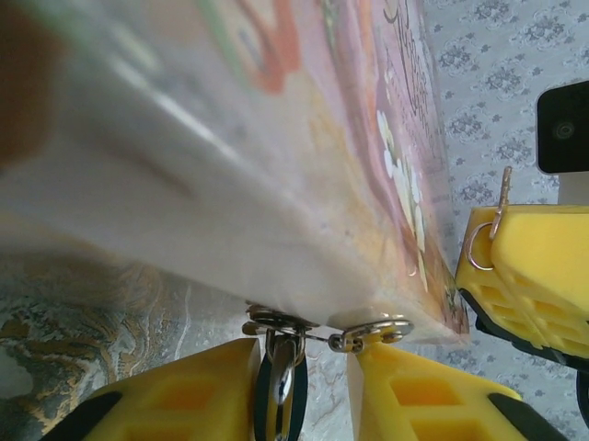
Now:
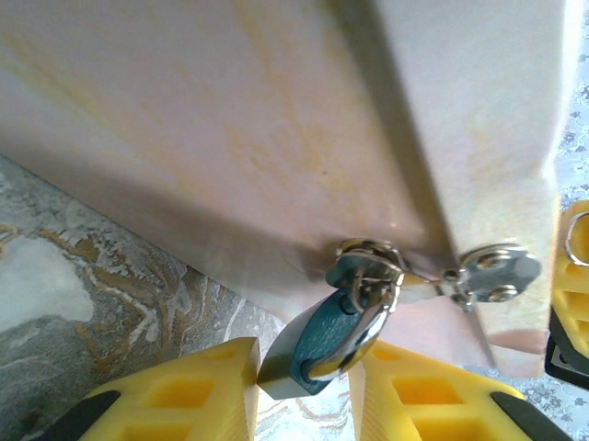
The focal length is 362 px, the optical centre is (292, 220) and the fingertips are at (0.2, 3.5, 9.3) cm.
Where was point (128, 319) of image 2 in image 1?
[71, 377]
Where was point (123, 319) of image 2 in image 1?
[66, 379]
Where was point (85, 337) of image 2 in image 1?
[28, 408]
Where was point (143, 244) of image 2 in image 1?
[74, 304]
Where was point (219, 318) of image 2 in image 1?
[166, 346]
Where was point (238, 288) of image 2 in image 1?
[182, 314]
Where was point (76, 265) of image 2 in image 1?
[7, 347]
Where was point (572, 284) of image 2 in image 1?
[483, 280]
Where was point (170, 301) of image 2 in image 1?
[112, 347]
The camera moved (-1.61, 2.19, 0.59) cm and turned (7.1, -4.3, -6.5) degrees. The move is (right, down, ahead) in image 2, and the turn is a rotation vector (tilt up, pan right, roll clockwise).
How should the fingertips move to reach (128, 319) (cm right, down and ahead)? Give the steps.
In image 1: (71, 377)
Lens distortion: small
Without the rotation = (71, 377) rotated by (-7.1, 4.3, 6.5) degrees = (76, 399)
Disparity in y = 399 − 319 = 80 px
Pixels from centre = 399 − 220 = 179 px
Depth = (focal length × move down − pixels from centre × move ahead) ÷ disparity = (362 × 2.19 − 179 × 0.59) ÷ 80 = (792.78 − 105.61) ÷ 80 = 687.17 ÷ 80 = 8.6 cm
Right of the camera = (x − centre x) × depth ÷ focal length = (128 − 292) × 8.6 ÷ 362 = -3.9 cm
Down from the camera = (y − centre y) × depth ÷ focal length = (319 − 220) × 8.6 ÷ 362 = 2.4 cm
From the fingertips = (right, down, depth) − fingertips = (-3.9, 2.4, 8.6) − (0.2, 3.5, 9.3) = (-4.1, -1.1, -0.7) cm
Would closing now pinch that exact spot? maybe
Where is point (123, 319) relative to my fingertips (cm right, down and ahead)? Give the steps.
In image 1: (66, 379)
Lens distortion: small
Without the rotation = (66, 379) rotated by (-7.1, 4.3, 6.5) degrees = (71, 401)
Disparity in y = 401 − 319 = 82 px
Pixels from centre = 401 − 220 = 181 px
Depth = (focal length × move down − pixels from centre × move ahead) ÷ disparity = (362 × 2.19 − 181 × 0.59) ÷ 82 = (792.78 − 106.79) ÷ 82 = 685.99 ÷ 82 = 8.4 cm
Right of the camera = (x − centre x) × depth ÷ focal length = (123 − 292) × 8.4 ÷ 362 = -3.9 cm
Down from the camera = (y − centre y) × depth ÷ focal length = (319 − 220) × 8.4 ÷ 362 = 2.3 cm
From the fingertips = (right, down, depth) − fingertips = (-3.9, 2.3, 8.4) − (0.2, 3.5, 9.3) = (-4.1, -1.2, -0.9) cm
Would closing now pinch that exact spot? maybe
